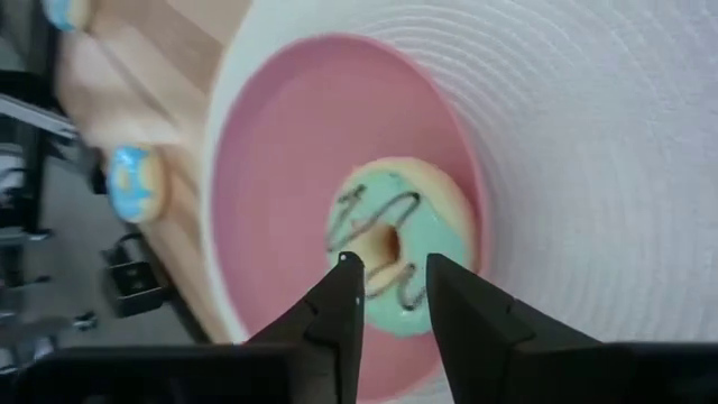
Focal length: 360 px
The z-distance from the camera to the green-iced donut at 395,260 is 16.6 cm.
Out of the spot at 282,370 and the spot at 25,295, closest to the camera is the spot at 282,370.
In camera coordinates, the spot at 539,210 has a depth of 15.9 cm.
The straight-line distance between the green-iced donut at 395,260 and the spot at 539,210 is 6.7 cm.
